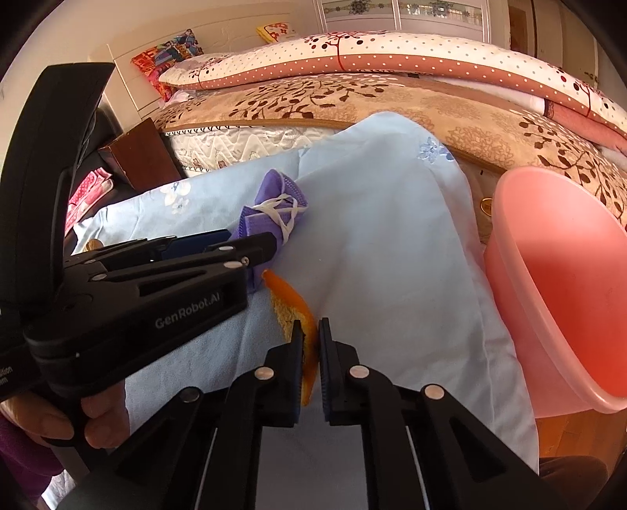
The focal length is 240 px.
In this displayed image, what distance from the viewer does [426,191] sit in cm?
17.6

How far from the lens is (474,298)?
112 millimetres

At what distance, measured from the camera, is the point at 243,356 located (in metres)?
0.132

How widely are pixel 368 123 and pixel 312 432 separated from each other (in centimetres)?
28.0

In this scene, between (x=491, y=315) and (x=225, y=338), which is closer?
(x=491, y=315)

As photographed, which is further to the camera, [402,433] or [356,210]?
[356,210]

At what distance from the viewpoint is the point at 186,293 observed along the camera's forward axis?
0.207 ft

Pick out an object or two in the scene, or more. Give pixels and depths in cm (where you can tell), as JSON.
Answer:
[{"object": "pink plastic basin", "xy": [556, 283]}, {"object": "pale blue flowered cloth", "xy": [392, 235], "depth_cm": 16.2}]

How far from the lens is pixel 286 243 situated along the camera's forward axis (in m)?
0.176

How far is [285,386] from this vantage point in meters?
0.075

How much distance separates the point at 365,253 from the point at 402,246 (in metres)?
0.026

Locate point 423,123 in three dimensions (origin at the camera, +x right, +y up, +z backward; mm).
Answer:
(160, 205, -275)

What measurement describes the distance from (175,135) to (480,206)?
2.908 ft

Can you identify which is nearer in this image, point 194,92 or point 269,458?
point 269,458

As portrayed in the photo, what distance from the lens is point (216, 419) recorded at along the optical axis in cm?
6.2

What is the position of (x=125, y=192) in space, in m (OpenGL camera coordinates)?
(-0.681, 0.269, -0.657)

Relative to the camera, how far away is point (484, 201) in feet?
0.968

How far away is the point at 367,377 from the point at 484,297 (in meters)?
0.092
